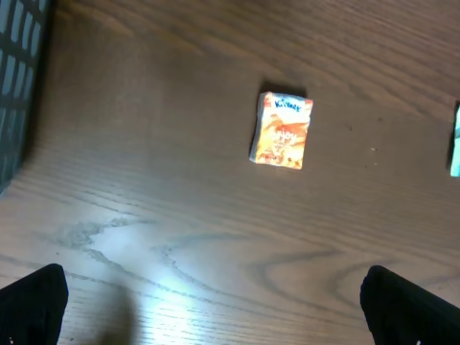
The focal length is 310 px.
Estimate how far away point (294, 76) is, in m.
0.34
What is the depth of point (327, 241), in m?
0.37
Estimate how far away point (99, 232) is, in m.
0.33
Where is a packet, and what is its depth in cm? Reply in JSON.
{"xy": [285, 109], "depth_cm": 30.9}
